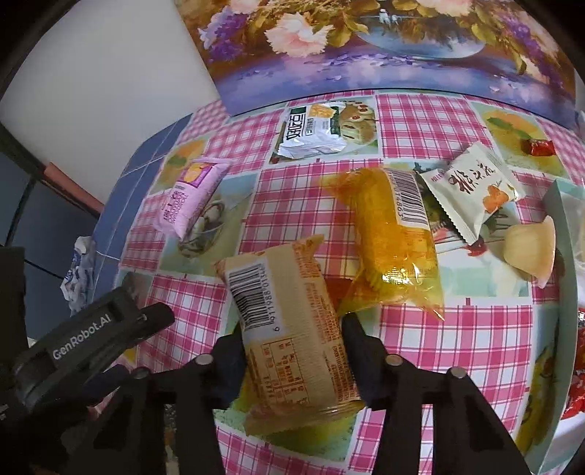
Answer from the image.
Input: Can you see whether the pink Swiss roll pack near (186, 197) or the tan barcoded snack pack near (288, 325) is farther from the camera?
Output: The pink Swiss roll pack
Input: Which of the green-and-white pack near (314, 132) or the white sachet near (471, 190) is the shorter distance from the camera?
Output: The white sachet
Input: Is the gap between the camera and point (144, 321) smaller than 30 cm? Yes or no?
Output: Yes
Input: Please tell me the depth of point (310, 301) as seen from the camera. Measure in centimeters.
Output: 9.7 cm
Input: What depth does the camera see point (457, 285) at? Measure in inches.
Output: 4.8 in
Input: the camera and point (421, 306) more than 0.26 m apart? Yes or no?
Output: No
